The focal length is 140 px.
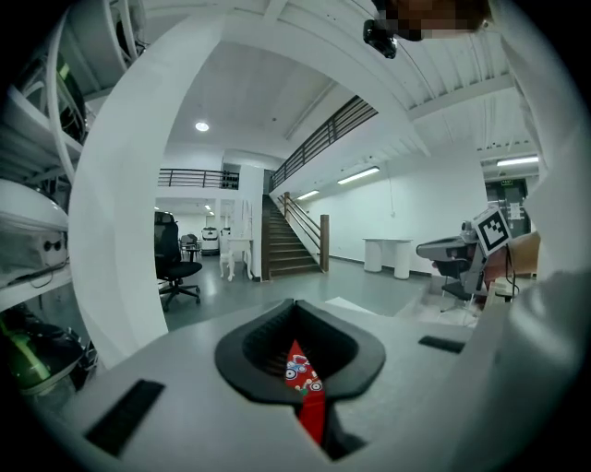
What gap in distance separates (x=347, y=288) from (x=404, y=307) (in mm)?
923

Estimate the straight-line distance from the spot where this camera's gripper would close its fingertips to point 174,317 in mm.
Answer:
1799

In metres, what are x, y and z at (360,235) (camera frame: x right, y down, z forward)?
(1.838, 0.041, 3.620)

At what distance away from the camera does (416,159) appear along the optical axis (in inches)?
87.84

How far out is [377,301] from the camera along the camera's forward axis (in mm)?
1582

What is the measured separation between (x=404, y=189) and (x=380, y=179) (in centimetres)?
69.8

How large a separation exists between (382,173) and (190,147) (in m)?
6.96

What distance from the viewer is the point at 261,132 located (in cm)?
524.5

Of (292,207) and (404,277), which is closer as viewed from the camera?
(404,277)

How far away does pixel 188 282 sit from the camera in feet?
6.72

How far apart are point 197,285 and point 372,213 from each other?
4.01 m

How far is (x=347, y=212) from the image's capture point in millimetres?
4012

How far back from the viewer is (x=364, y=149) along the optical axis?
94.52 inches

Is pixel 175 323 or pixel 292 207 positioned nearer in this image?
pixel 175 323

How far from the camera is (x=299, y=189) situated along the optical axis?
16.911ft

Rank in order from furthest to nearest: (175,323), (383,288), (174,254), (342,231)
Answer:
(342,231)
(383,288)
(174,254)
(175,323)

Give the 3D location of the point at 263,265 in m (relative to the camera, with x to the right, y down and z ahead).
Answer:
(-0.539, 0.573, 2.423)

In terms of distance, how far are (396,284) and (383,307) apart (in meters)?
0.96

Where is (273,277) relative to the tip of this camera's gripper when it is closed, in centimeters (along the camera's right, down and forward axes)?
(-39.4, 79.6, 249.0)

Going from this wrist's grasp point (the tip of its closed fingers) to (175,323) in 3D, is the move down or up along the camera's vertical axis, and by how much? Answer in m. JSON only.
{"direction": "down", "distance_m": 0.841}

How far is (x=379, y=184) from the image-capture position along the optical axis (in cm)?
308.7

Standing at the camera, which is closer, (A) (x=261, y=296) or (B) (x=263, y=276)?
(A) (x=261, y=296)

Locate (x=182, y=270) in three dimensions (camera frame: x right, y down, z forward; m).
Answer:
(-1.289, 0.425, 1.336)

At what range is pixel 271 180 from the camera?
6401 mm

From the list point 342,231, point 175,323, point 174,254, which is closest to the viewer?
point 175,323

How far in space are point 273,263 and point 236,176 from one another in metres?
4.71

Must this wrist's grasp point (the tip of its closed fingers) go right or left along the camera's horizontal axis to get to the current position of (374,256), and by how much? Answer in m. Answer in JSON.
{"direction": "right", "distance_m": 1.829}
